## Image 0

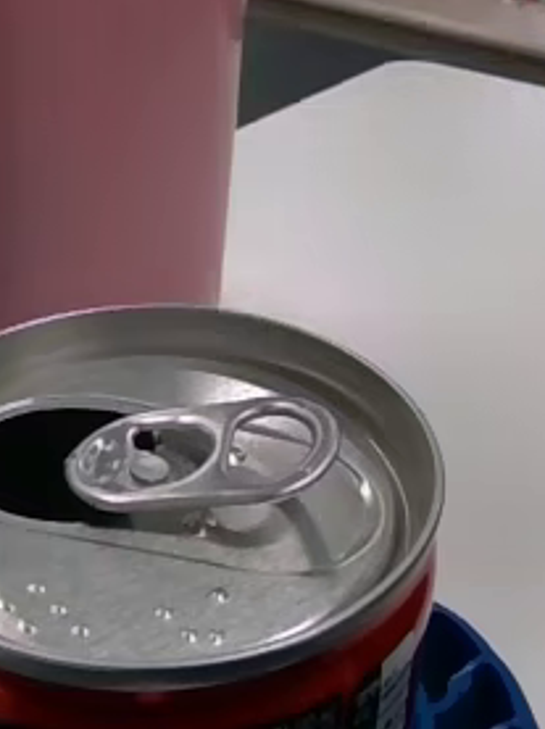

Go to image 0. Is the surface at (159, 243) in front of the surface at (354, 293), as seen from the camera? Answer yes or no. Yes
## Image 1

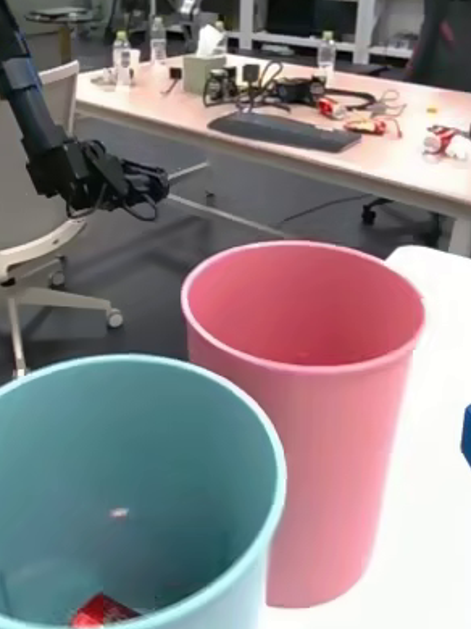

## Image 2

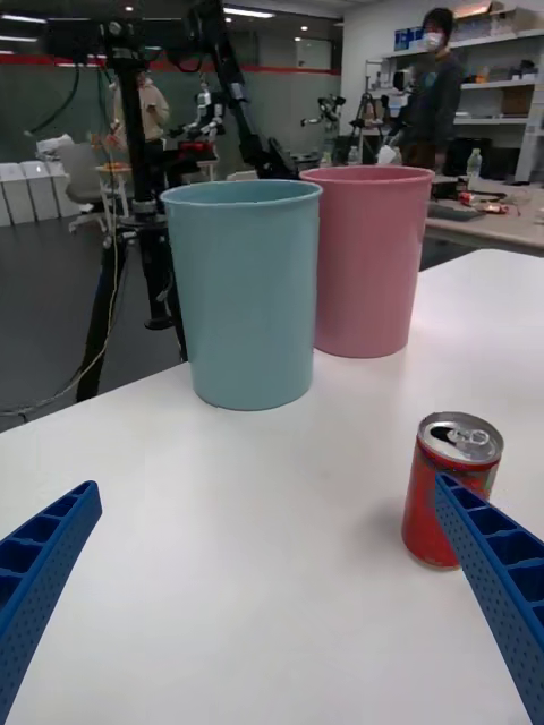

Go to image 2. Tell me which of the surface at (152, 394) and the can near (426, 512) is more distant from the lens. The surface at (152, 394) is further.
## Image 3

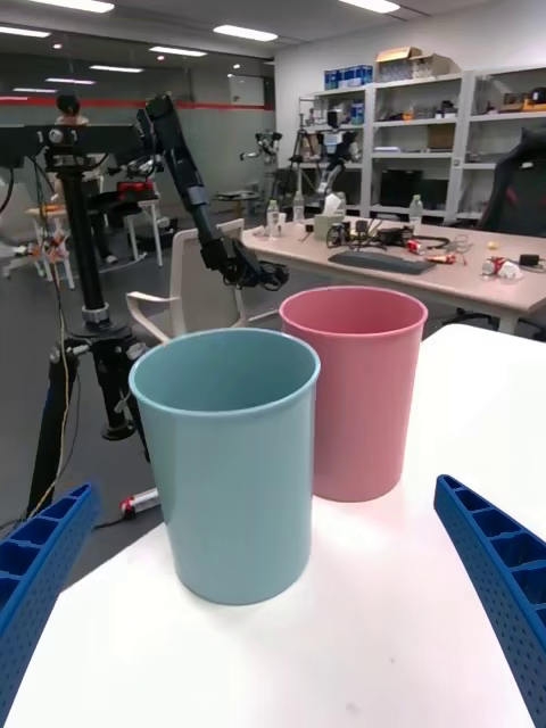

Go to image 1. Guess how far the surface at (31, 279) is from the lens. Approximately 2335 mm.
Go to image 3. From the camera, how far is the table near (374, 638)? It's about 392 mm away.
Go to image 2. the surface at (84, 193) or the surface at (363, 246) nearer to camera The surface at (363, 246) is nearer.
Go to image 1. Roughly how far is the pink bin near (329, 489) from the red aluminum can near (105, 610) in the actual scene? approx 161 mm
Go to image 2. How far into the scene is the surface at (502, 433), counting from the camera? Close to 445 mm.
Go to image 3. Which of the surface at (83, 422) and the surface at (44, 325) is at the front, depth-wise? That's the surface at (83, 422).
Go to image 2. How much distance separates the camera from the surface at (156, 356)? About 2460 mm.
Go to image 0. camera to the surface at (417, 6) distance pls About 1578 mm.
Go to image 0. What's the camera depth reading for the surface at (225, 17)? Close to 405 mm.
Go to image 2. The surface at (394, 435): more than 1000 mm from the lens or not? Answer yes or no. No
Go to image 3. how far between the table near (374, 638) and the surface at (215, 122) Just about 8226 mm.
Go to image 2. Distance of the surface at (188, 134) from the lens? Roughly 5447 mm.
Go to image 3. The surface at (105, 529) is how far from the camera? 1604 mm, roughly.
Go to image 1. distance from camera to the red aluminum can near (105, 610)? 418 mm.
